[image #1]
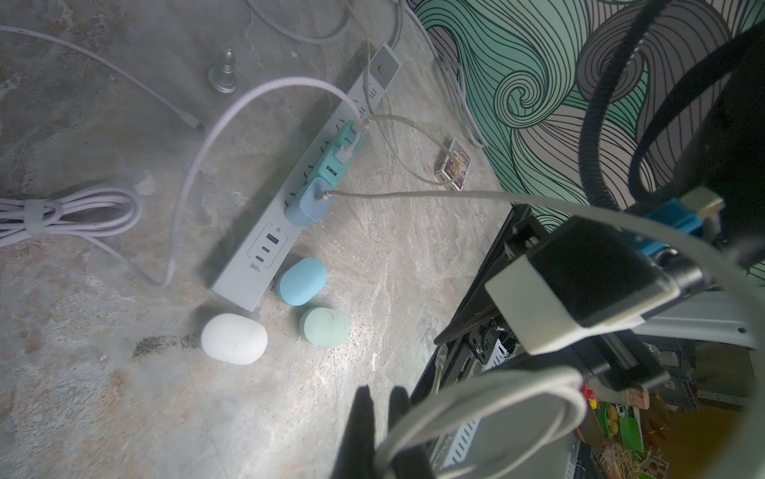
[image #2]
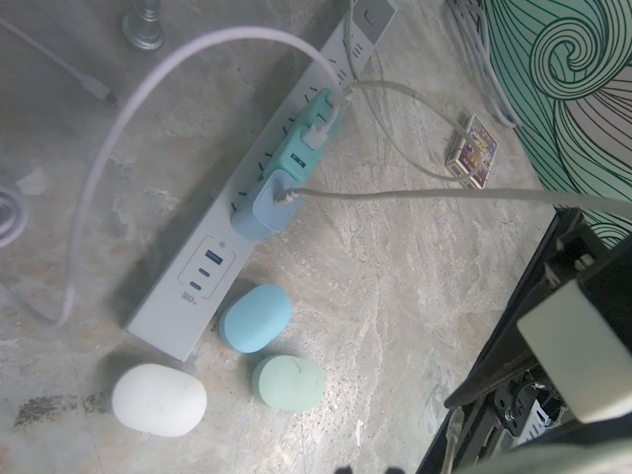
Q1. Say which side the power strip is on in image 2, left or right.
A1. Left.

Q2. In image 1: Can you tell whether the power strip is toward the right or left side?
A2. Left.

